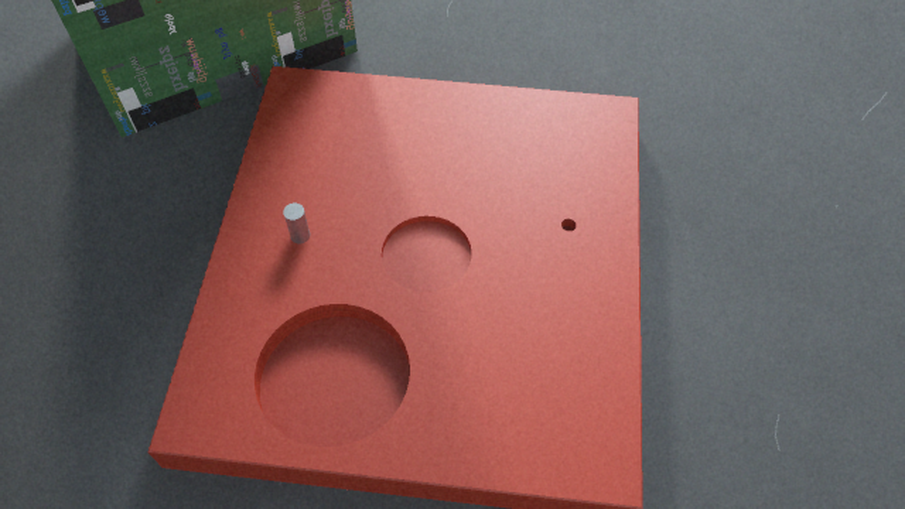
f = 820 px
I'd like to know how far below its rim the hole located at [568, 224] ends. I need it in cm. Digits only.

0.4

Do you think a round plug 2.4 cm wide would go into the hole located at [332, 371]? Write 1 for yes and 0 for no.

1

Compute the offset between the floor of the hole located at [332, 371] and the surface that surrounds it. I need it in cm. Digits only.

0.9

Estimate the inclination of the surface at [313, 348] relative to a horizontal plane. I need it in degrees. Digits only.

0

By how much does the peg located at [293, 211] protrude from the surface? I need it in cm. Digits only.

1.4

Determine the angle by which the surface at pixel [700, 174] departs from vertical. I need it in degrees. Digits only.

90

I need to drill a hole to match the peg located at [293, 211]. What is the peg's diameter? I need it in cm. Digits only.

0.7

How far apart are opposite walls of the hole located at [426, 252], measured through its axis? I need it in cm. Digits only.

3.0

